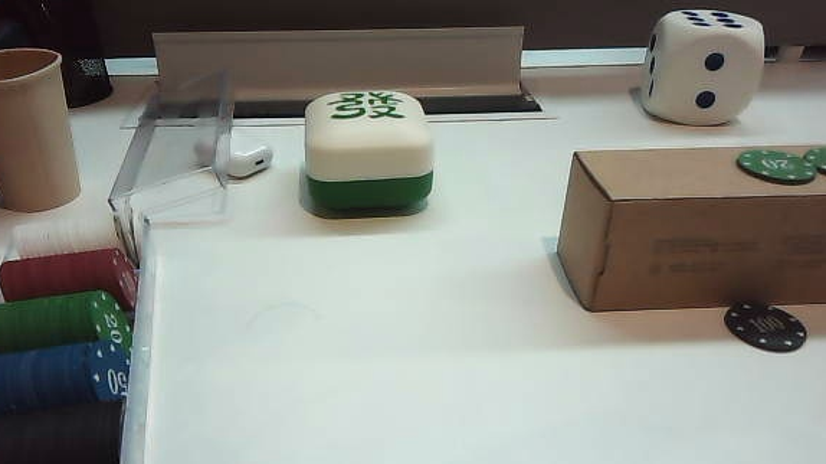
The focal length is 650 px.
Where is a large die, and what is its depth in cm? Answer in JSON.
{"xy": [702, 65], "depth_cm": 54.9}
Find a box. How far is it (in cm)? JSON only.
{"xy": [690, 231], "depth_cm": 33.2}
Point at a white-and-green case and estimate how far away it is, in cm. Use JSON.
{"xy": [367, 153], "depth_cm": 41.6}
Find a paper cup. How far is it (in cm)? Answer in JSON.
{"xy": [13, 121], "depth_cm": 41.5}
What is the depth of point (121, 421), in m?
0.249
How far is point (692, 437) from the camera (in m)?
0.282
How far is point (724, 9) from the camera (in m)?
0.688
